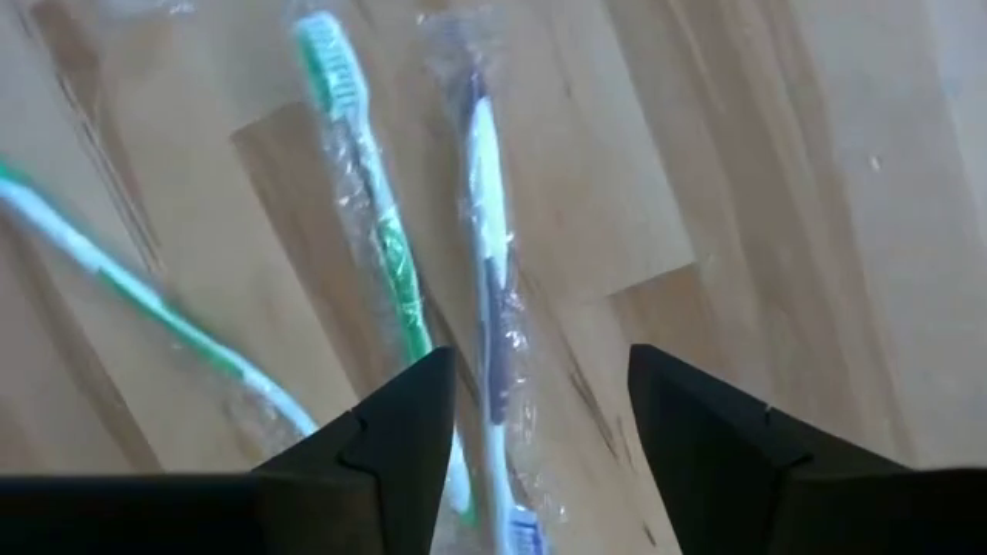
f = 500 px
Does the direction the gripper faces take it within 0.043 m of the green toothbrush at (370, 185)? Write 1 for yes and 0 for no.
0
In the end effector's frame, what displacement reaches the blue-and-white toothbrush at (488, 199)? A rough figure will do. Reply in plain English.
0.02 m to the left, 0.02 m up and 0.06 m forward to reach the blue-and-white toothbrush at (488, 199).
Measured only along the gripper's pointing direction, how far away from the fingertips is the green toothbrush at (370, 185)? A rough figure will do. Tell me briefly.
Approximately 0.07 m.
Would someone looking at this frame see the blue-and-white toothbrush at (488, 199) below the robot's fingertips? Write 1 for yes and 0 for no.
0.
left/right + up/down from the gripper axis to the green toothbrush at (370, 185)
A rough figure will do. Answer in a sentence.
To center the green toothbrush at (370, 185) on the tool axis, the gripper moves 0.05 m to the left and 0.03 m up.
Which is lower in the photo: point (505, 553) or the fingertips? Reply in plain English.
Point (505, 553) is lower in the photo.
